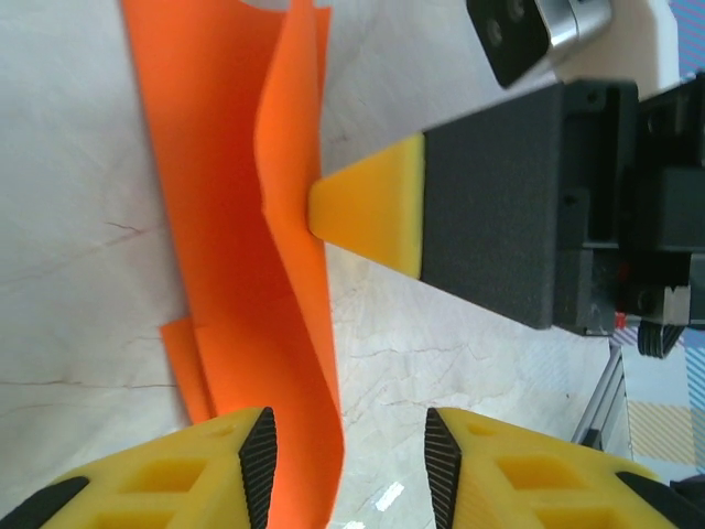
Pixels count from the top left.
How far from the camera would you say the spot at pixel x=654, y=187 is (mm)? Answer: ~99 millimetres
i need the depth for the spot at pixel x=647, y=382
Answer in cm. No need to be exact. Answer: ~62 centimetres
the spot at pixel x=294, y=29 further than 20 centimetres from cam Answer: No
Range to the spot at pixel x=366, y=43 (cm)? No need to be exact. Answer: ~19 centimetres
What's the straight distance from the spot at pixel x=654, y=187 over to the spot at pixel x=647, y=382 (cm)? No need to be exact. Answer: ~66 centimetres
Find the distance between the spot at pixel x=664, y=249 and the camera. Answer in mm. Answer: ~98 millimetres
